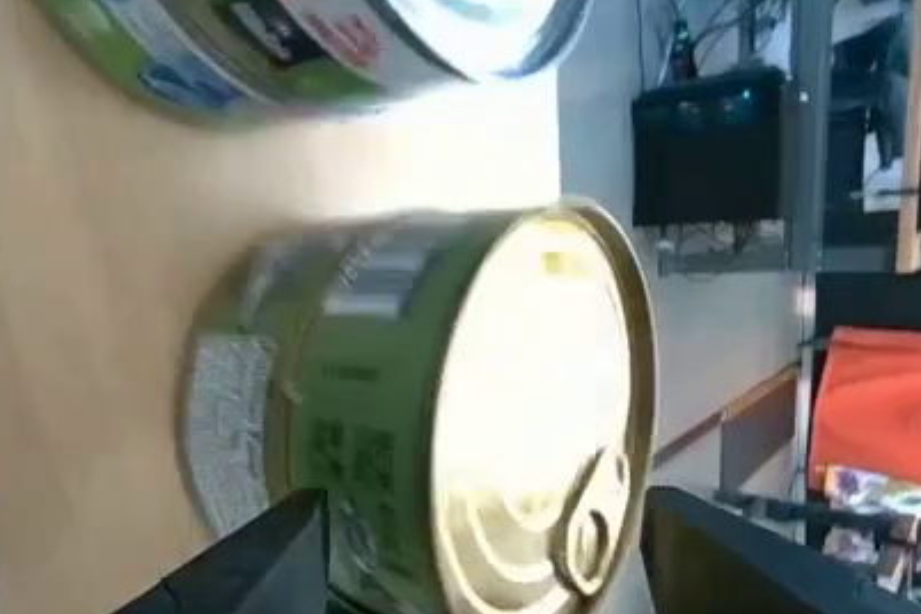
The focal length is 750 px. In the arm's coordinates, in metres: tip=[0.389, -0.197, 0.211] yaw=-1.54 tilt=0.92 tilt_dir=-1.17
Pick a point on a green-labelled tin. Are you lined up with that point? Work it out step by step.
Green-labelled tin: pixel (413, 457)
Spot straight below the gripper: (407, 499)
Gap right in the picture ≈ 0.000 m
Gap up in the picture ≈ 0.007 m
Picture right, in the arm's axes = (cos(yaw), sin(yaw)) = (cos(-1.54), sin(-1.54)) = (0.031, -1.000)
Picture up, in the arm's axes = (-sin(yaw), cos(yaw)) = (1.000, 0.031)
Move = gap right × picture right + gap up × picture up = 0.000 × (0.031, -1.000) + 0.007 × (1.000, 0.031) = (0.007, 0.000) m
Goal = tip + move = (0.389, -0.197) + (0.007, 0.000) = (0.396, -0.197) m
Length of the move = √(0.007² + 0.000²) = 0.007 m
Lined up (within 0.02 m)? 0.007 < 0.02, so yes
